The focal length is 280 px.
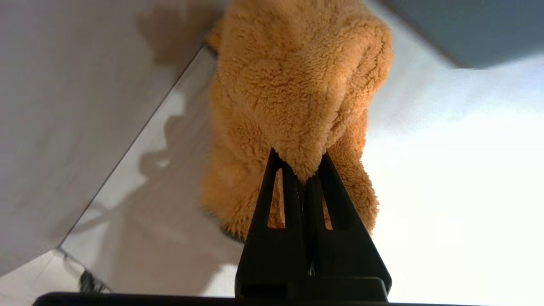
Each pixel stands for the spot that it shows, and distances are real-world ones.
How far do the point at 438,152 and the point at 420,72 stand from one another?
0.062m

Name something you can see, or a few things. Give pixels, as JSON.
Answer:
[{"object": "fluffy orange cloth", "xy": [298, 89]}]

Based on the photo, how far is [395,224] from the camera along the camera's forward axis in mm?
220

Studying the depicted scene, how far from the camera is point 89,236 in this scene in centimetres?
24.4

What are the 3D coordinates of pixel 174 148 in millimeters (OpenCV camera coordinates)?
(-82, -7, 226)

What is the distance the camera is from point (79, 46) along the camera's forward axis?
0.130m

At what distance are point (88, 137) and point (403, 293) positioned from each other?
0.270 metres

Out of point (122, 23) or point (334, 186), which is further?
point (122, 23)

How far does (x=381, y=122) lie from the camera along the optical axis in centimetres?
20.9

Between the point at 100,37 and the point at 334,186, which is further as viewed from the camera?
the point at 100,37

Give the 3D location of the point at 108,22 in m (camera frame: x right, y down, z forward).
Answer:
(-0.081, -0.066, 0.134)

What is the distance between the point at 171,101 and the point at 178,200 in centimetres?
8.2

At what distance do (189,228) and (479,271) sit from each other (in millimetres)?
240

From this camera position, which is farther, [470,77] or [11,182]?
[470,77]

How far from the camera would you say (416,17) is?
17.0 cm

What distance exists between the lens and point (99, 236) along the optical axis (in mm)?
243

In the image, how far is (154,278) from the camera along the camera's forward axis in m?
0.244

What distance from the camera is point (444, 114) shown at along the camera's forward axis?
0.675 ft
